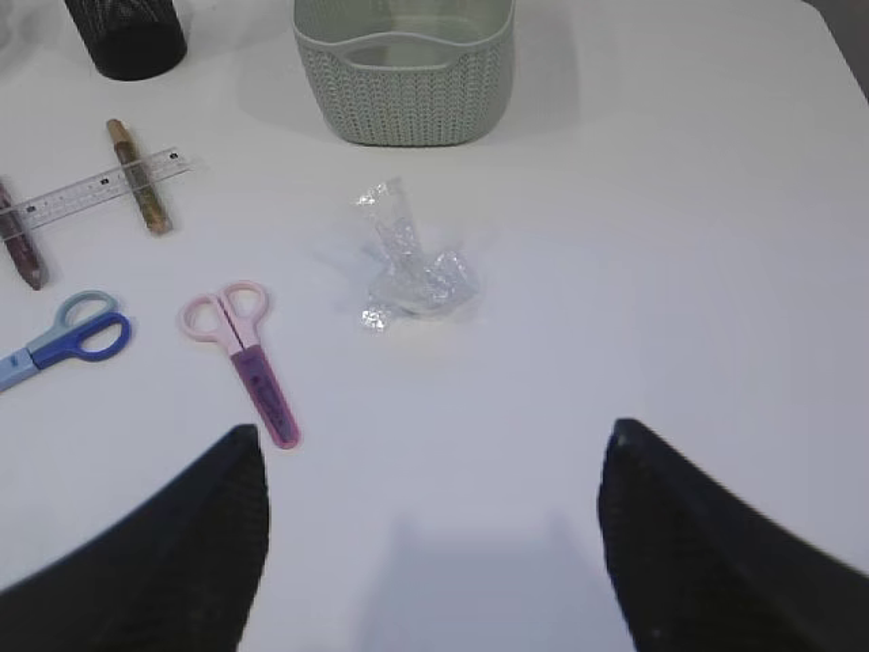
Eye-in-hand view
- If the end effector wanted to touch the basket seen at (x=405, y=76), how should it shift along each of its own axes?
- left 0.010 m / up 0.025 m / forward 0.361 m
- depth of the pink scissors seen at (x=243, y=356)
- 0.389 m
- Depth reading at the plastic sheet seen at (x=408, y=266)?
- 0.434 m
- Give the lateral move that would center the gripper on the plastic sheet seen at (x=408, y=266).
- left 0.010 m
- left shift needed to align gripper with the pink scissors seen at (x=243, y=356)? Answer yes or no.
- yes
